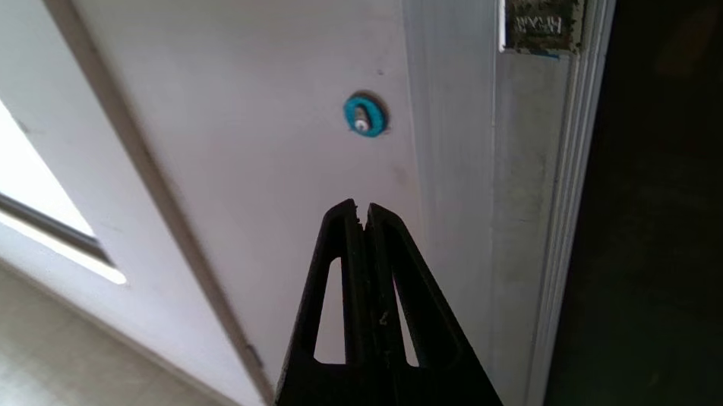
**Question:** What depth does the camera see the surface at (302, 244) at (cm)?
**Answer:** 73.9 cm

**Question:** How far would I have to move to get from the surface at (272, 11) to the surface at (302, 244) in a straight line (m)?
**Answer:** 0.350 m

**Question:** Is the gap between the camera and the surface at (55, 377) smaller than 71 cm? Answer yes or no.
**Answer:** no

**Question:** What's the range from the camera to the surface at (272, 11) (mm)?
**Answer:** 502 mm

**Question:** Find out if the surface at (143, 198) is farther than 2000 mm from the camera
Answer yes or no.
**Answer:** no

